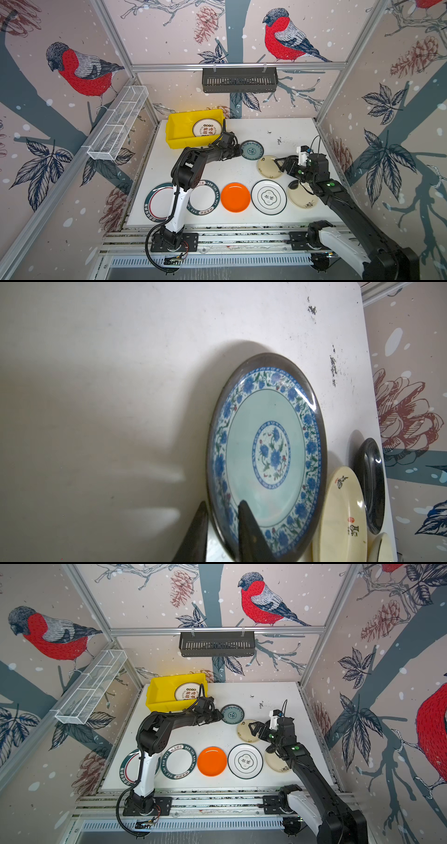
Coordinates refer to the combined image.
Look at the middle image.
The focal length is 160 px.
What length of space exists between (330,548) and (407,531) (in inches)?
19.91

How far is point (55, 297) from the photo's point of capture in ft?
0.21

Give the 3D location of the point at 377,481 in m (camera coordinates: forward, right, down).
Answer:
(0.312, 0.309, 0.117)

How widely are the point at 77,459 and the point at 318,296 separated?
0.33 metres

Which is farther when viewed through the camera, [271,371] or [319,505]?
[319,505]

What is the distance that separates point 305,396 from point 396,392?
0.49 metres

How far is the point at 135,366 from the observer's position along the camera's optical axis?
0.08 m

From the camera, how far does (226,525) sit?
0.307 feet

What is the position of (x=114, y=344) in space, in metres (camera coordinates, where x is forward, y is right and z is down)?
(0.075, -0.052, -0.033)

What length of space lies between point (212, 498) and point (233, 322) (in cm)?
11.8

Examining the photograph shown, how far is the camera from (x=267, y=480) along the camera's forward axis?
13.2cm

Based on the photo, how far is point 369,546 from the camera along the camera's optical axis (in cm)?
29.1

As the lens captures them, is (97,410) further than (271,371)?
No

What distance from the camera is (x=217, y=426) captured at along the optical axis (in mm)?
95

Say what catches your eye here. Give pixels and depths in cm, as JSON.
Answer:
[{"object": "teal patterned plate", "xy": [266, 452], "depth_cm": 13.3}]

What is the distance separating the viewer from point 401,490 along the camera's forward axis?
0.45 meters

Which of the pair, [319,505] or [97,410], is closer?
[97,410]

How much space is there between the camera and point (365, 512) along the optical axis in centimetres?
23.4
